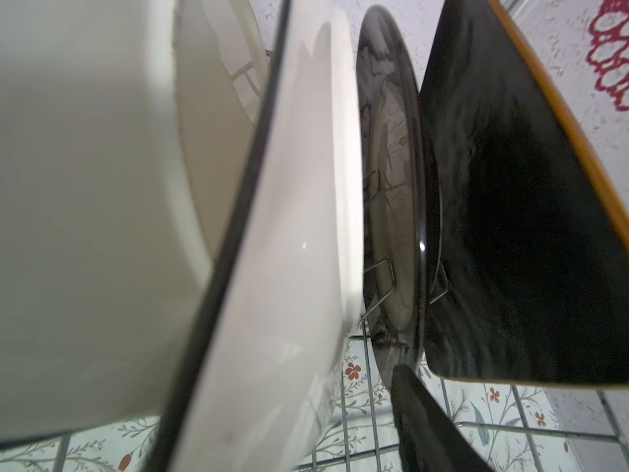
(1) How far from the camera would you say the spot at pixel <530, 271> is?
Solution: 11.9 cm
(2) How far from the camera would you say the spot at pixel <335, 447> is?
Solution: 22.1 cm
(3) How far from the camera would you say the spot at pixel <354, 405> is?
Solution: 23.8 cm
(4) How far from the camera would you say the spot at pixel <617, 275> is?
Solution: 7.8 cm
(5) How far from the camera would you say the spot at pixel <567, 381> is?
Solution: 10.1 cm
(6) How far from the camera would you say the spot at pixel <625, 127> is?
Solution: 26.3 cm
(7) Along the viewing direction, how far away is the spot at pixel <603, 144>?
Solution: 28.1 cm
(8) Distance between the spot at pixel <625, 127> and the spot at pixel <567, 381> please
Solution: 32.8 cm
